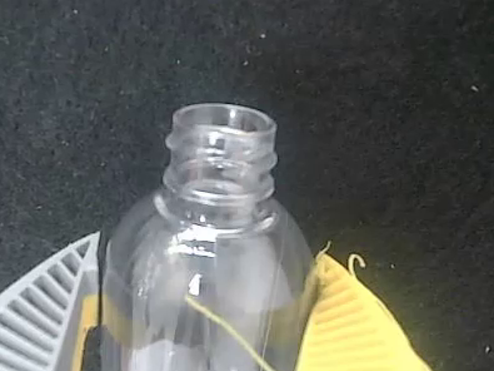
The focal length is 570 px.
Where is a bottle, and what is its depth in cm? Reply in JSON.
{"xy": [208, 291], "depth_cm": 10.0}
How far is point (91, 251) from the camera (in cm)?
12.1
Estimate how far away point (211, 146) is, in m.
0.10
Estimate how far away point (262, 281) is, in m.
0.10
